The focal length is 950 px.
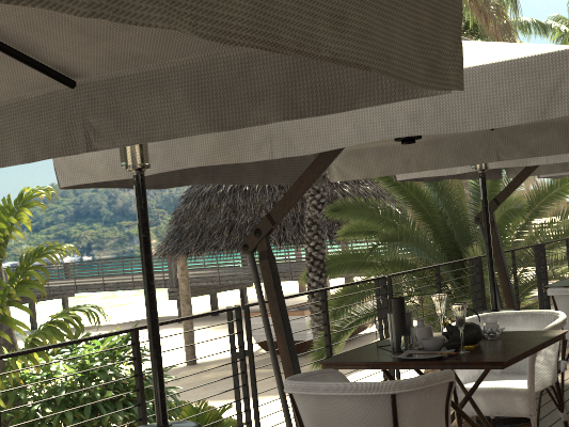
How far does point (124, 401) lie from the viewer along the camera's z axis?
34.1 ft

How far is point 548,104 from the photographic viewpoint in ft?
9.92

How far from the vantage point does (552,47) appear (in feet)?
10.1

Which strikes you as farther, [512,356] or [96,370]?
[96,370]

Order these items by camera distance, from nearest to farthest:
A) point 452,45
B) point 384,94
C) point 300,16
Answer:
point 300,16, point 452,45, point 384,94

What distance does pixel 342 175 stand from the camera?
20.3 feet

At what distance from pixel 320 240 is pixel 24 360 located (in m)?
5.87

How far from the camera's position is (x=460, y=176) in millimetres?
8181

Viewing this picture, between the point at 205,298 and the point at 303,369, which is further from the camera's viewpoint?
the point at 205,298

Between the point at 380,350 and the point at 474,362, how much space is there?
695 mm

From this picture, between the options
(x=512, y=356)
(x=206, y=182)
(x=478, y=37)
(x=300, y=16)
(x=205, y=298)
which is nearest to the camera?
(x=300, y=16)

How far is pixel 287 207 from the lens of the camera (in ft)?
16.3

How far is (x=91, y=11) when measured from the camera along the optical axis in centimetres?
112

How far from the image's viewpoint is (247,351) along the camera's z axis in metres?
5.26

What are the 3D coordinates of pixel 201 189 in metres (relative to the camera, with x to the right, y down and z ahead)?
(-2.17, -0.62, 24.73)

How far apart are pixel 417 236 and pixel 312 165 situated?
8735mm

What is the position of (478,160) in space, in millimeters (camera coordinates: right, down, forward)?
(1163, -316, 5650)

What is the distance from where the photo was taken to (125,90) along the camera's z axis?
268cm

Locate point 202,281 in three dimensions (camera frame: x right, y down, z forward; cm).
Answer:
(-332, 275, 3832)

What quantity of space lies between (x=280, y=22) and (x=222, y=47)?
3.34 ft

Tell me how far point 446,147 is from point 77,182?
2.49 metres

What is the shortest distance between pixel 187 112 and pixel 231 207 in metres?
20.9

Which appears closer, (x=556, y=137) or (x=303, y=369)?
(x=556, y=137)
